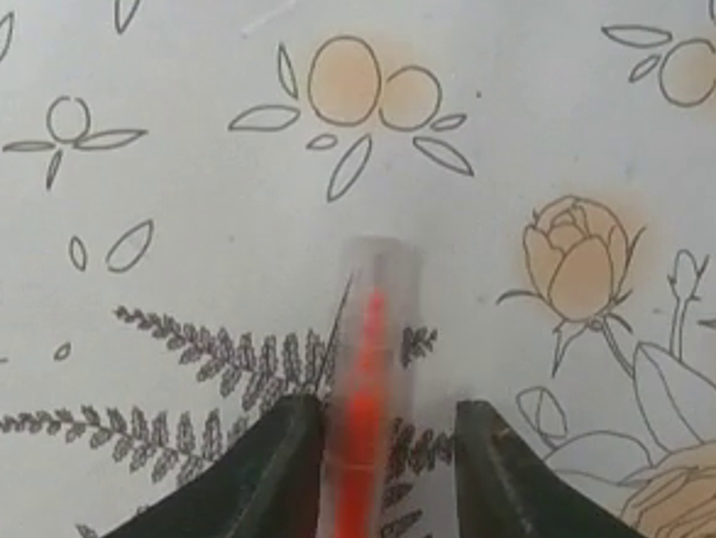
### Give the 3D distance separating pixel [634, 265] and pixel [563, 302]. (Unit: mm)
I get 12 mm.

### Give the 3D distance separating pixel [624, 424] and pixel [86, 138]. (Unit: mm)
I get 94 mm.

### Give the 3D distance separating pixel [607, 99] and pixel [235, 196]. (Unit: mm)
I get 57 mm.

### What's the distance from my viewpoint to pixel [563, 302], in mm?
Somewhere near 147 mm.

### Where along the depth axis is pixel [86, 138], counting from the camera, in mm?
Around 146 mm.

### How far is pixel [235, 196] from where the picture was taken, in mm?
It's about 147 mm away.

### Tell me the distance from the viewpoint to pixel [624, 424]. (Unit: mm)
It's roughly 151 mm from the lens.

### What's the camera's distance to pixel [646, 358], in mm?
The depth is 149 mm.

